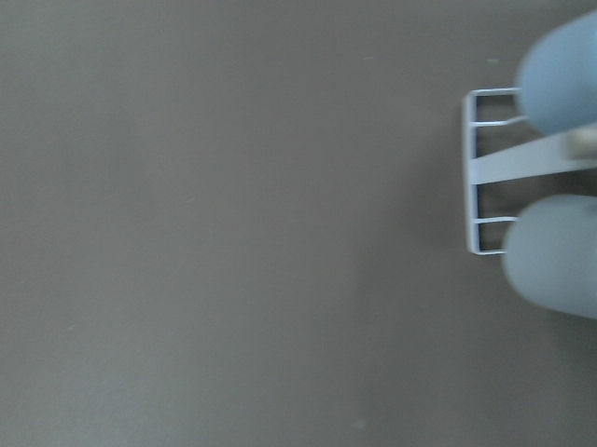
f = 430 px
Euclidean distance the surface at x=512, y=215 to the surface at x=96, y=335 (millimetres) = 373
lens-to-surface at x=124, y=93 distance (millimetres) = 374
distance from the surface at x=124, y=93 to the surface at x=176, y=59 (millimetres) = 54
camera depth of the surface at x=119, y=254 (millimetres) = 380
the surface at x=512, y=215 depth value (millimetres) = 361
the surface at x=119, y=254 / the surface at x=278, y=418 distance (millimetres) = 199
range to the surface at x=96, y=335 (millimetres) = 383
the surface at x=176, y=59 depth (from camera) (millimetres) = 371
